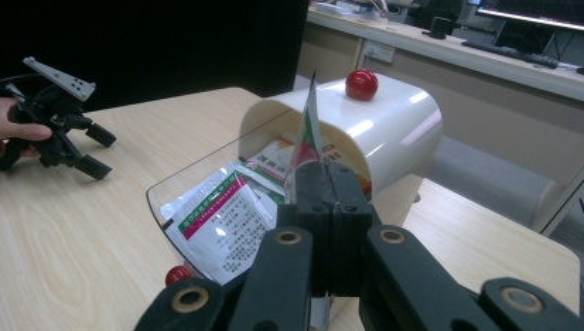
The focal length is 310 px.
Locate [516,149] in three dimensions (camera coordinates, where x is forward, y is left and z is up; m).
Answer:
(1.387, -1.022, 0.074)

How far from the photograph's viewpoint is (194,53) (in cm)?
115.8

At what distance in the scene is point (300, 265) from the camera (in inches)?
2.48

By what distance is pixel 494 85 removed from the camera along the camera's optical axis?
1.357 metres

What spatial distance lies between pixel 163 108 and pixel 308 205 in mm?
640

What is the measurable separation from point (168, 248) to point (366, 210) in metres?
0.327

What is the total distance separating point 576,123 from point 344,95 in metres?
1.488

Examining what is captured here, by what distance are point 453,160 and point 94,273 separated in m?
2.230

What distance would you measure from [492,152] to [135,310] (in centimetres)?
161.9

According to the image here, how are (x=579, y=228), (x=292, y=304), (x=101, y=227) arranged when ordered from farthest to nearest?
(x=579, y=228)
(x=101, y=227)
(x=292, y=304)

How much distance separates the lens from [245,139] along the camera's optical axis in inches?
10.53

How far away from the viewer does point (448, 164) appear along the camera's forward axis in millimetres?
2050

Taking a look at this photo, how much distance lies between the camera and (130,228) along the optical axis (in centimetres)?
36.9

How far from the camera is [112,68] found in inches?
38.03

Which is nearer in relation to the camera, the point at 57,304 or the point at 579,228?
the point at 57,304

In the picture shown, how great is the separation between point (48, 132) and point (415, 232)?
507 millimetres

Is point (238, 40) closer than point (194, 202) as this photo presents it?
No

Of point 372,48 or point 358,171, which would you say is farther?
point 372,48

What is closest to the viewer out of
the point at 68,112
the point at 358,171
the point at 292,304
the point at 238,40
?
the point at 292,304

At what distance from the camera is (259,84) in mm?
1468

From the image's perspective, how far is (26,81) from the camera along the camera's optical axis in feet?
1.315

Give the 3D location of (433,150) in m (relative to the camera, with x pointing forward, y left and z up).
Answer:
(0.295, -0.136, 0.014)

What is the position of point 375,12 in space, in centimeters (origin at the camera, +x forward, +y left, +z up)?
(184.9, -50.4, 92.7)
